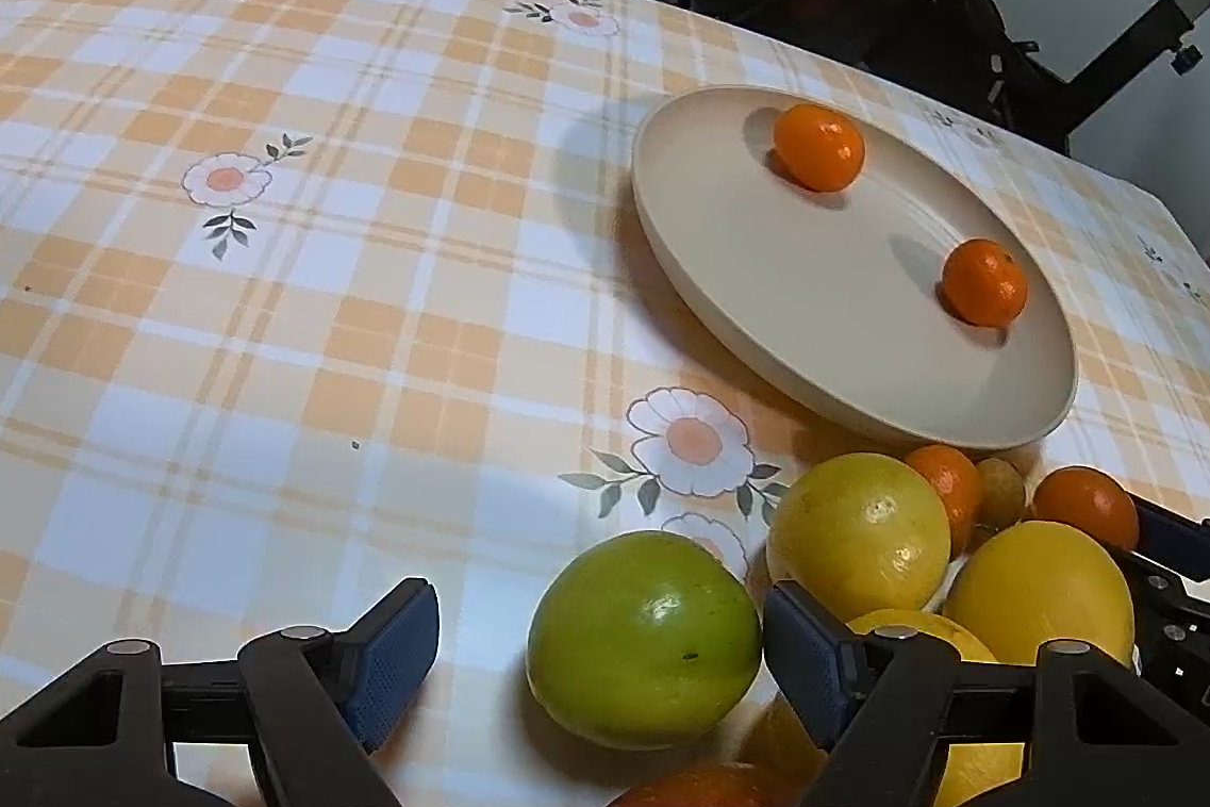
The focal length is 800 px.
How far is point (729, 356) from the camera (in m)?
0.257
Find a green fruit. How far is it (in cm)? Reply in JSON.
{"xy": [643, 652], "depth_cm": 13.5}
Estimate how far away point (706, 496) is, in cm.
21.9
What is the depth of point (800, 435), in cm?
24.4
